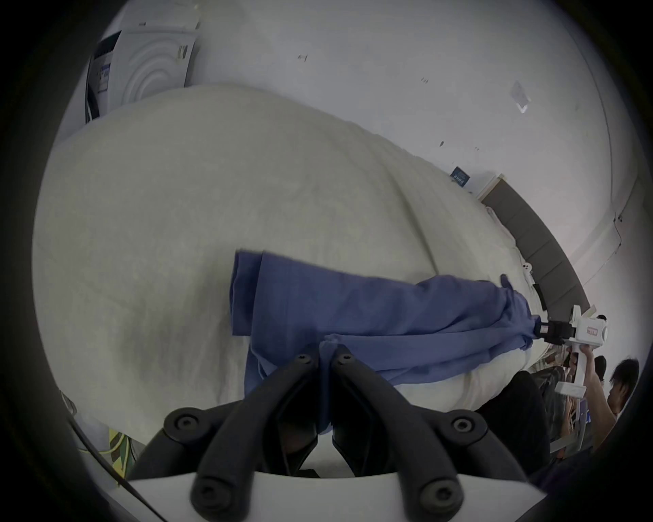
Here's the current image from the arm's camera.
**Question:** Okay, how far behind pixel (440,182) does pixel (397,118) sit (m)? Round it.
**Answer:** 0.15 m

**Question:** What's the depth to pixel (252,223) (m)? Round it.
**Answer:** 0.17 m

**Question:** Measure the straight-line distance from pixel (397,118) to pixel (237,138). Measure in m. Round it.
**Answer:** 1.05 m

